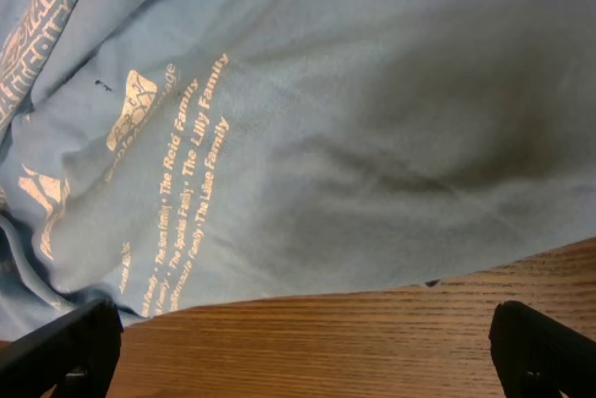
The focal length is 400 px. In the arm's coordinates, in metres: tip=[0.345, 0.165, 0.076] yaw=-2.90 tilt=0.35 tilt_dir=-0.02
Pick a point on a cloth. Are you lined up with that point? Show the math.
Cloth: pixel (225, 129)
Where the gripper would land: (363, 210)
Gap right in the picture: about -0.056 m
Gap up in the picture: about 0.029 m
Picture right, in the arm's axes = (cos(yaw), sin(yaw)) = (cos(-2.90), sin(-2.90)) = (-0.971, -0.239)
Picture up, in the arm's axes = (-sin(yaw), cos(yaw)) = (0.239, -0.971)
Move = gap right * picture right + gap up * picture up = -0.056 * (-0.971, -0.239) + 0.029 * (0.239, -0.971) = (0.061, -0.015) m
New position = tip + move = (0.345, 0.165) + (0.061, -0.015) = (0.406, 0.150) m
Distance to move = sqrt(0.061^2 + (-0.015)^2) = 0.063 m
Lined up (within 0.02 m)? 0.063 >= 0.02, so no
